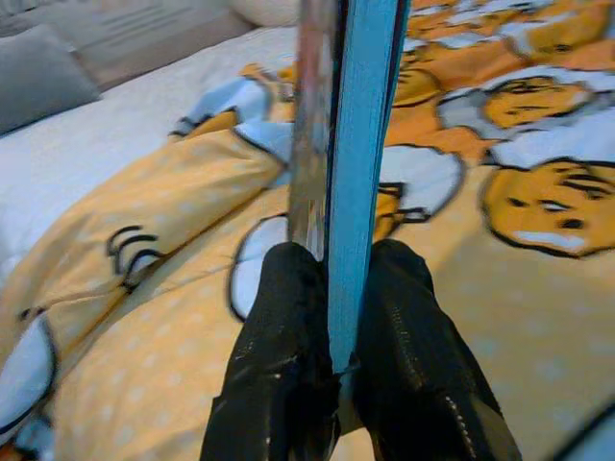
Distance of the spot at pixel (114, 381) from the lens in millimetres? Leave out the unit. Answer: 280
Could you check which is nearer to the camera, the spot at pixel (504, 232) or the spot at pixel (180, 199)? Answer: spot at pixel (504, 232)
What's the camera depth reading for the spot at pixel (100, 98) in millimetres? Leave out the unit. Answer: 1156
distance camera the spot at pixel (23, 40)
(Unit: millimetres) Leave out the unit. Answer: 1052
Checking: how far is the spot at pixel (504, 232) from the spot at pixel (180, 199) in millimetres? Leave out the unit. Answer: 273
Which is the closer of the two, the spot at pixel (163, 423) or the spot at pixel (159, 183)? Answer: spot at pixel (163, 423)
